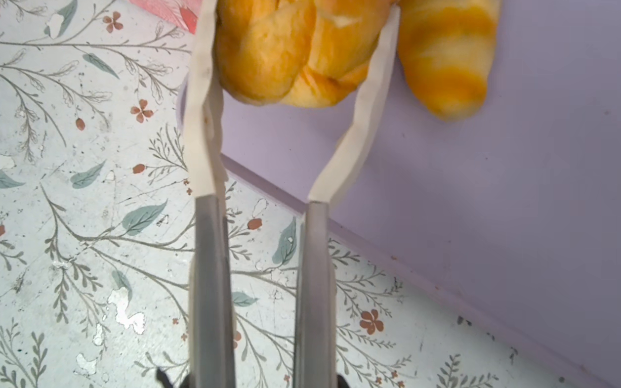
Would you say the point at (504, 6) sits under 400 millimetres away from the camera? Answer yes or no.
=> yes
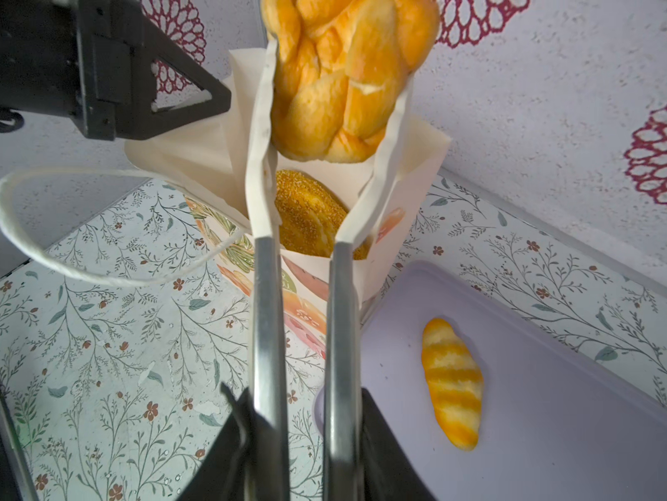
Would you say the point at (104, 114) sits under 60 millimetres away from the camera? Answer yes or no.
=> no
